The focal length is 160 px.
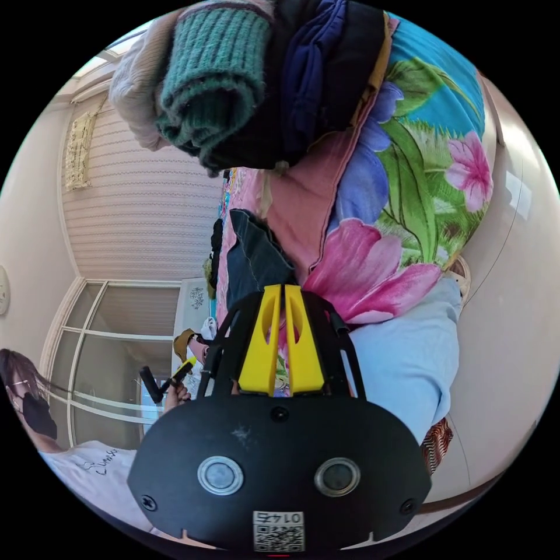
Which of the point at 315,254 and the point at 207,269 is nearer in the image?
the point at 315,254

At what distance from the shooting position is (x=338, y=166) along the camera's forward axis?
0.389 feet

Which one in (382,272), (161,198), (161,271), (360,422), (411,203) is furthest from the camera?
(161,271)

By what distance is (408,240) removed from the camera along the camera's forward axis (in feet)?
0.39

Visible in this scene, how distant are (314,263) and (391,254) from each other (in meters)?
0.08

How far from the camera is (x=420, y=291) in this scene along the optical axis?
121mm

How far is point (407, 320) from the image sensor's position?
0.13 metres

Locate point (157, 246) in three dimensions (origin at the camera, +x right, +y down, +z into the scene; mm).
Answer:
(-1698, -533, 1858)

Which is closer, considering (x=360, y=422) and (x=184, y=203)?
(x=360, y=422)

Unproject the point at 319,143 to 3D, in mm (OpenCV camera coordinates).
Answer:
(43, -148, 130)

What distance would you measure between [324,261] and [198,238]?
7.751 ft

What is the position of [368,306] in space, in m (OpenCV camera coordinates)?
(0.086, 0.021, 0.144)

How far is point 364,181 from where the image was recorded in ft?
0.35

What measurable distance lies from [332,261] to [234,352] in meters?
0.12

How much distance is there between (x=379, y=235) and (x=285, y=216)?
129mm

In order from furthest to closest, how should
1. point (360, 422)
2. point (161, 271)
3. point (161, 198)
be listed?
point (161, 271) → point (161, 198) → point (360, 422)

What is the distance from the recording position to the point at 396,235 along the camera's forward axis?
0.393 ft

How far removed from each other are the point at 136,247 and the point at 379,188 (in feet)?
8.68

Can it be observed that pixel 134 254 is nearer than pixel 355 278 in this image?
No

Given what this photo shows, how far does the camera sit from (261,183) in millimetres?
298

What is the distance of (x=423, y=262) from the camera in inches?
4.48

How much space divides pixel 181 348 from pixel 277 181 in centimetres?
126.7

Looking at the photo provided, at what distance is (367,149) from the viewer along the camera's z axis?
0.10m
